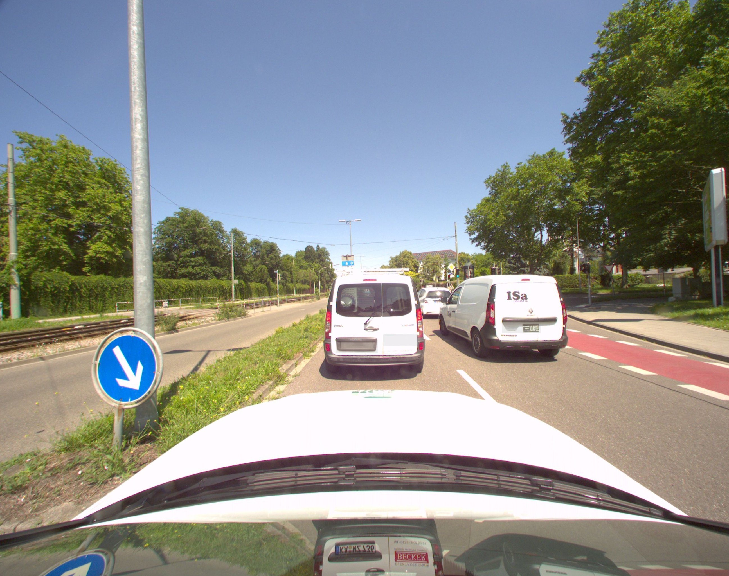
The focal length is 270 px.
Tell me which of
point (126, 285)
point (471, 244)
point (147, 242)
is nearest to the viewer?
point (126, 285)

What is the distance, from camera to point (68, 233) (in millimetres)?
23720

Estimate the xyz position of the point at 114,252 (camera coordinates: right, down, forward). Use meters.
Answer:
(-21.66, -2.80, 23.10)

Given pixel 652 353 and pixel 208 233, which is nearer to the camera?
pixel 652 353

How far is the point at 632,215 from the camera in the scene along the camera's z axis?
52.9 feet

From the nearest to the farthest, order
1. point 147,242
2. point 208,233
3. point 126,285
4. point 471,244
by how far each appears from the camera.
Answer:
point 126,285
point 147,242
point 208,233
point 471,244

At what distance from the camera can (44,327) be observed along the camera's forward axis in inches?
541

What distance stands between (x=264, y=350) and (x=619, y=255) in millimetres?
26329

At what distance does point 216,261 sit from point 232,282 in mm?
6605

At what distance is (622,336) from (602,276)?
189ft

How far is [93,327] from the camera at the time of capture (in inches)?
542

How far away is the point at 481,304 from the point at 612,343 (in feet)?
13.6

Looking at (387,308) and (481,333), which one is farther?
(481,333)

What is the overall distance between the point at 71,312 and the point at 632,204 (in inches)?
1490

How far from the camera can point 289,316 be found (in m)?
16.2

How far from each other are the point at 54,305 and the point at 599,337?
30015mm

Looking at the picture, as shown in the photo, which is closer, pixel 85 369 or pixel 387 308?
pixel 387 308

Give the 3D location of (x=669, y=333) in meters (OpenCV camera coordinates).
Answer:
(8.29, 1.30, 7.53)

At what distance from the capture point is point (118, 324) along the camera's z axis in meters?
15.0

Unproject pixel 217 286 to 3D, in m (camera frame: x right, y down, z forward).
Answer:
(-21.39, 0.01, 38.30)

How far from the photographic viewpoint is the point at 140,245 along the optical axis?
2834 cm

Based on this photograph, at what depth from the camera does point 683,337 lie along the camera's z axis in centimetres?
707

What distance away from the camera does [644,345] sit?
22.3 ft
